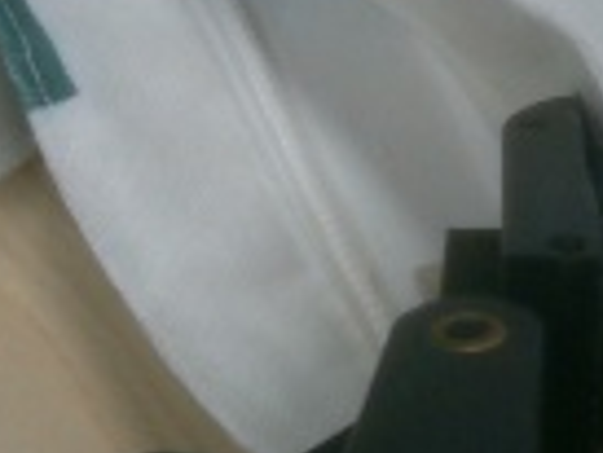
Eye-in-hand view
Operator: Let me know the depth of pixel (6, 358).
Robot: 14.6 cm
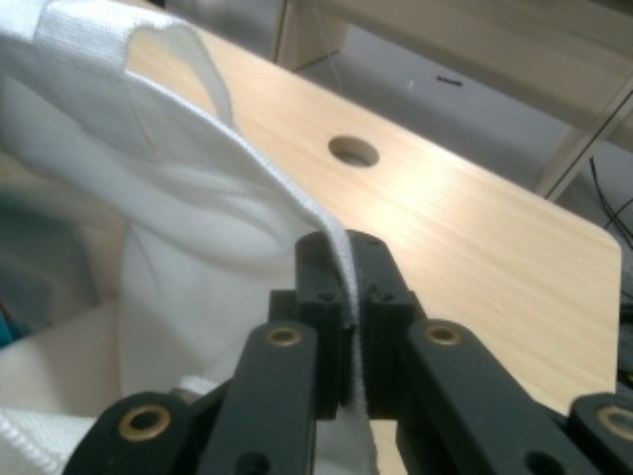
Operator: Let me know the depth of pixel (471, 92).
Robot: 217.0 cm
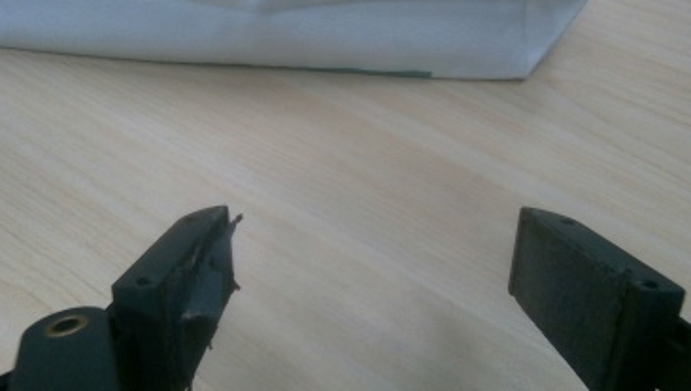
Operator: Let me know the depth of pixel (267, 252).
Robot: 14.3 cm
